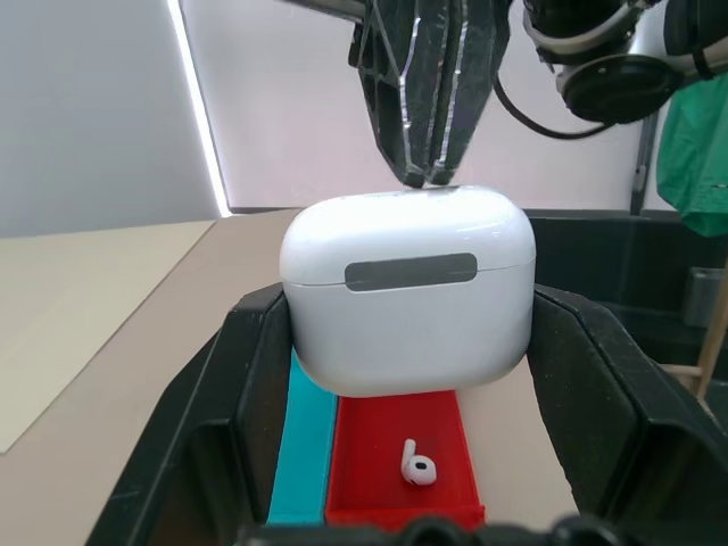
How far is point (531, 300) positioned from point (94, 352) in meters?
0.43

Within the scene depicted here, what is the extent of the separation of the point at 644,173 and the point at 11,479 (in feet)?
3.69

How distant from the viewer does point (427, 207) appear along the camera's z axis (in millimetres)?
84

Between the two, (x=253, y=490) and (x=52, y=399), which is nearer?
(x=253, y=490)

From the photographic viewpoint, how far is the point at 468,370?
8.6 cm

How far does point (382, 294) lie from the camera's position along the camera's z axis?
0.279ft

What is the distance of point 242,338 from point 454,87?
5.8 centimetres

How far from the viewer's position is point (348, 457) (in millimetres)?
254

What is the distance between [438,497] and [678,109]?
823mm

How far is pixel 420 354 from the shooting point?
8.5cm

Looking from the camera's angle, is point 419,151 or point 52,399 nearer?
point 419,151

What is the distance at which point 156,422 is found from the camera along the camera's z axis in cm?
6.2

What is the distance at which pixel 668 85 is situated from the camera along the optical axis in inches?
10.10

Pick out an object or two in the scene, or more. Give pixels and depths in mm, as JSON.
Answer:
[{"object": "white case", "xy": [407, 284], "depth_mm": 84}]

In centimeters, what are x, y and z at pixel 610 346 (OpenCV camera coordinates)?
(3.8, 1.1, 6.9)

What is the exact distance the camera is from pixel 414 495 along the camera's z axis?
0.23 meters

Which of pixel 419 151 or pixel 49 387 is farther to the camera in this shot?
pixel 49 387

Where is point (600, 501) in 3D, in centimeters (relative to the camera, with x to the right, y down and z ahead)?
(3.4, 3.3, 6.5)
